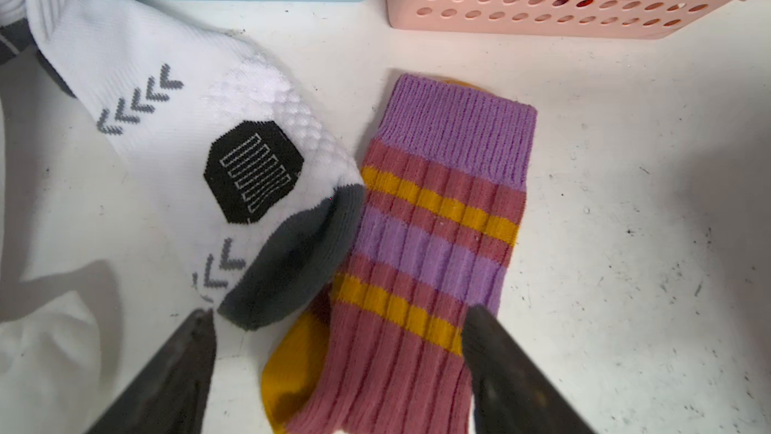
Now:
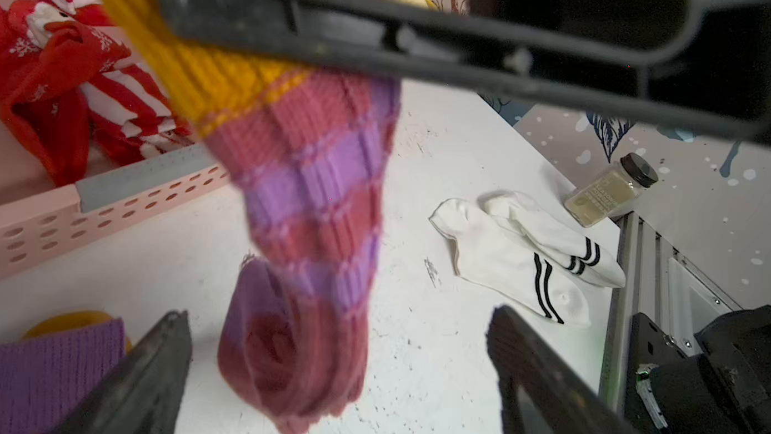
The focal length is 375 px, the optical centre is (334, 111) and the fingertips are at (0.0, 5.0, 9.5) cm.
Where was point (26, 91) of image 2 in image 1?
out of view
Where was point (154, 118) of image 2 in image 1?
out of view
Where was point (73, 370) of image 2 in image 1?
[488, 130]
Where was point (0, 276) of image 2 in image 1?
[426, 25]
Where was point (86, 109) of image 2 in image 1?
out of view
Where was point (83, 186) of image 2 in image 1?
out of view
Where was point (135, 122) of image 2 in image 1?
out of view
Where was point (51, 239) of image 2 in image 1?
[480, 7]
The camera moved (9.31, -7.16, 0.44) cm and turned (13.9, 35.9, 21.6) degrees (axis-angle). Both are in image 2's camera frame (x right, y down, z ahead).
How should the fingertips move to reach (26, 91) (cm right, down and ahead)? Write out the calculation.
Match in image 1: out of view, so can't triangulate
Estimated depth ~ 23.9 cm
Right of the camera = (x - centre x) * depth / focal length = (26 - 334) * 23.9 / 375 = -19.6 cm
Down from the camera = (y - centre y) * depth / focal length = (91 - 111) * 23.9 / 375 = -1.3 cm
From the fingertips = (right, down, depth) - fingertips = (-19.6, -1.3, 23.9) - (0.0, 5.0, 9.5) = (-19.6, -6.3, 14.4) cm
Would closing now pinch that exact spot? no
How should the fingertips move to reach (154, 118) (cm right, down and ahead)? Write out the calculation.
Match in image 1: out of view, so can't triangulate
Estimated depth ~ 28.8 cm
Right of the camera = (x - centre x) * depth / focal length = (154 - 334) * 28.8 / 375 = -13.8 cm
Down from the camera = (y - centre y) * depth / focal length = (118 - 111) * 28.8 / 375 = 0.5 cm
From the fingertips = (right, down, depth) - fingertips = (-13.8, 0.5, 28.8) - (0.0, 5.0, 9.5) = (-13.8, -4.5, 19.3) cm
Would closing now pinch that exact spot? no
